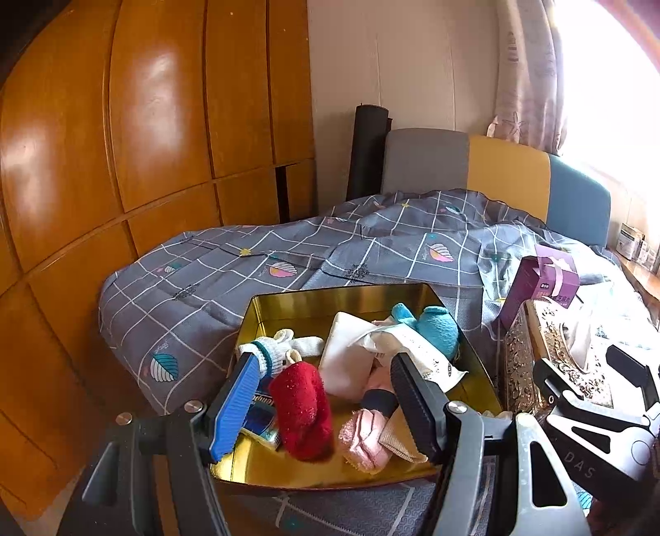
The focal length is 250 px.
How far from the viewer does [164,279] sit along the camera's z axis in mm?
544

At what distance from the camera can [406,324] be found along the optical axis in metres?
0.297

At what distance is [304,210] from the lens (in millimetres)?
1414

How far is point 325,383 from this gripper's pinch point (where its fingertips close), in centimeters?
14.0

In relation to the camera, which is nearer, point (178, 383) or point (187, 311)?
point (178, 383)

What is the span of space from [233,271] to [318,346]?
315 mm

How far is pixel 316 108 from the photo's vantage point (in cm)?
124.0

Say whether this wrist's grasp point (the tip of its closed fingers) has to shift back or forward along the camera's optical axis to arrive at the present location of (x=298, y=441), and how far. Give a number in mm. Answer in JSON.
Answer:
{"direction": "forward", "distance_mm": 78}

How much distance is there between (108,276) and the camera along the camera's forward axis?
56.6cm

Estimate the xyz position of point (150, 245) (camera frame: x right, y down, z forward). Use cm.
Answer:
(-57.6, -14.3, 69.1)

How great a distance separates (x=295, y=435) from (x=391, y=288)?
0.259m

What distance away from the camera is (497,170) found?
769mm

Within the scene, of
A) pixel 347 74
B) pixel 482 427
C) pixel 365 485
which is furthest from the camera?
pixel 347 74

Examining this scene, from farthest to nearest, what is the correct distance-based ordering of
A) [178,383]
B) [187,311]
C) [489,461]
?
[187,311] > [178,383] > [489,461]

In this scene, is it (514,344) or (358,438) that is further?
(514,344)

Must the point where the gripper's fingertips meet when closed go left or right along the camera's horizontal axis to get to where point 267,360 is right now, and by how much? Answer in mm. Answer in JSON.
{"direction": "left", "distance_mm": 65}

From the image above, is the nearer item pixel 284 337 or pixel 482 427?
pixel 482 427

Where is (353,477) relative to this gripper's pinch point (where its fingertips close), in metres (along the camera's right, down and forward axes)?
(0.029, 0.150, 0.065)

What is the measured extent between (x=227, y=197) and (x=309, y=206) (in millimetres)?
618

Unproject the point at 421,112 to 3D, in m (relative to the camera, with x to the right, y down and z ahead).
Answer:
(0.496, -0.892, 0.991)

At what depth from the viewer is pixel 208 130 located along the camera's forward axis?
74.1 centimetres

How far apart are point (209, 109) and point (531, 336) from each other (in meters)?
1.099

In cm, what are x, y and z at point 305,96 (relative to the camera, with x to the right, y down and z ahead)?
(-10.7, -110.0, 115.0)

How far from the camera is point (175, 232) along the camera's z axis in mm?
772

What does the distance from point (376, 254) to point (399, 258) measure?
5.4cm

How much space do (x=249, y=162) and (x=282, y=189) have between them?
26.1 cm

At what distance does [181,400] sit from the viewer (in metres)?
0.276
